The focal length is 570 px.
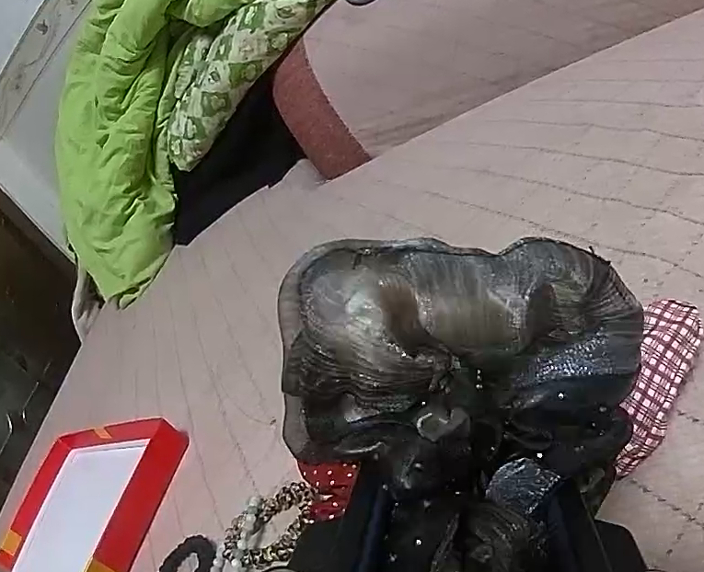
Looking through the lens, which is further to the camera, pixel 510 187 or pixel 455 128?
pixel 455 128

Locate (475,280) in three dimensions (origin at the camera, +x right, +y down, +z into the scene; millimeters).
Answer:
(25, -1, 114)

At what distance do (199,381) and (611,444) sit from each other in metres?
0.435

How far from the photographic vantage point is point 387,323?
114 mm

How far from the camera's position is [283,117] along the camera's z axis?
0.724 m

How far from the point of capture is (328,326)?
0.119 metres

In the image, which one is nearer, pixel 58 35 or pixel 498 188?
pixel 498 188

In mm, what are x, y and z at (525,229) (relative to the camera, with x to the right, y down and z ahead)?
(107, -36, 341)

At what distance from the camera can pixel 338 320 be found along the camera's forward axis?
11.8cm

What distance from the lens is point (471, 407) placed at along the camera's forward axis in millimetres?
105

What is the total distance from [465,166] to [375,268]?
36.9 centimetres

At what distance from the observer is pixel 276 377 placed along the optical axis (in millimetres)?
407

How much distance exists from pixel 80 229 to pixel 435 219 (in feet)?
2.190

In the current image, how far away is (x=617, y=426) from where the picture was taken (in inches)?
4.25

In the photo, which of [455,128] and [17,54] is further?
[17,54]

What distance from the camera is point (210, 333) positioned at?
0.558 meters

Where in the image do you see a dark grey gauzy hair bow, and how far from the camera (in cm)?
(451, 359), 10.9 cm

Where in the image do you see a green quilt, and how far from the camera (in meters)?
(174, 0), 0.692 meters

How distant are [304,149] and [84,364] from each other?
487 millimetres
